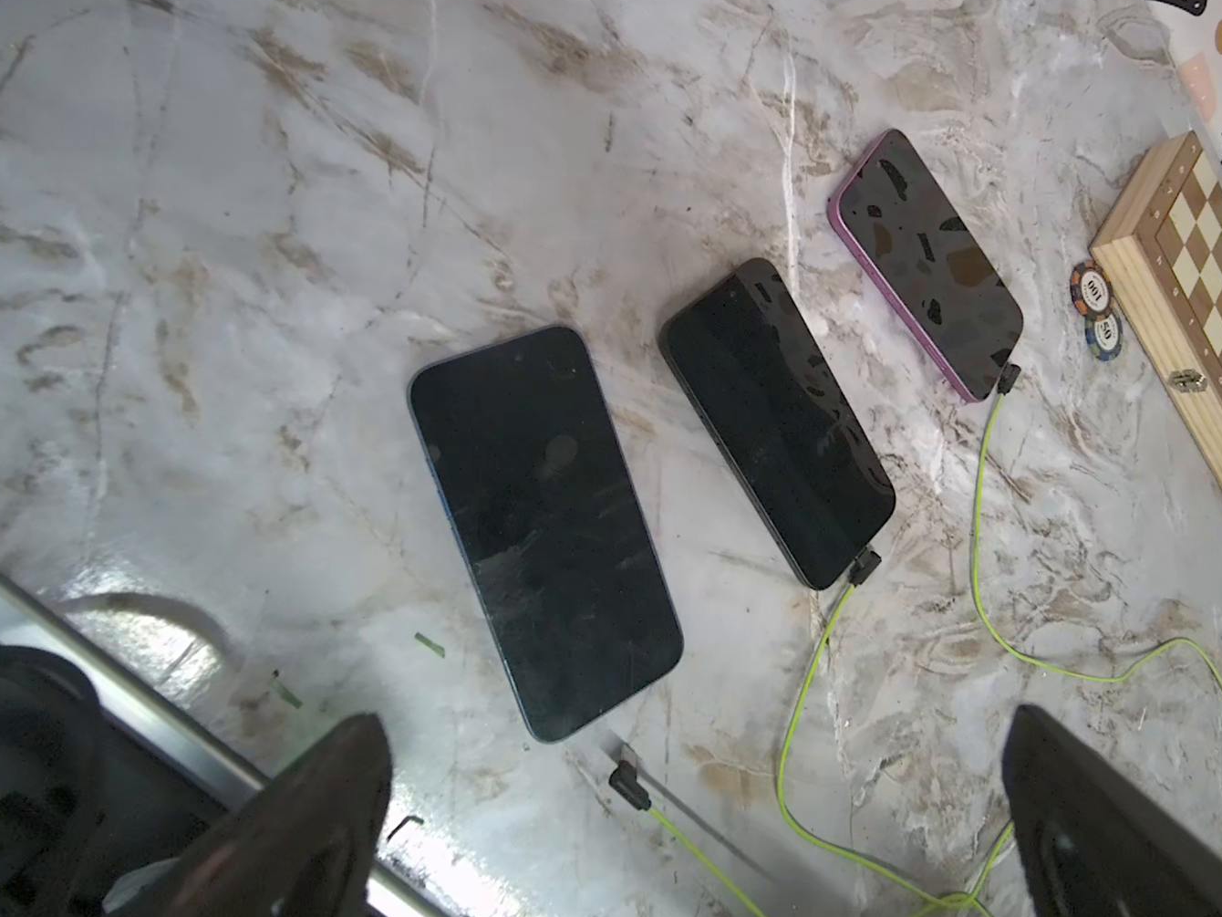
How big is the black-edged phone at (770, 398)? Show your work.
Real size ≈ 14.7 cm
Endpoints: (707, 291), (864, 554)
Size in the image = sqrt((864 - 707)^2 + (554 - 291)^2) = 306 px
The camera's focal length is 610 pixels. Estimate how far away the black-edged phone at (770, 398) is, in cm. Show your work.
Distance = focal length * real size / size in the image = 610 * 14.7 / 306 = 29.3 cm
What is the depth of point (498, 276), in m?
0.248
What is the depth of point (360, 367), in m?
0.224
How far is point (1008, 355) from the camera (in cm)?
37.0
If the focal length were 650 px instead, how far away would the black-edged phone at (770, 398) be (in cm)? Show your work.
Distance = focal length * real size / size in the image = 650 * 14.7 / 306 = 31.2 cm
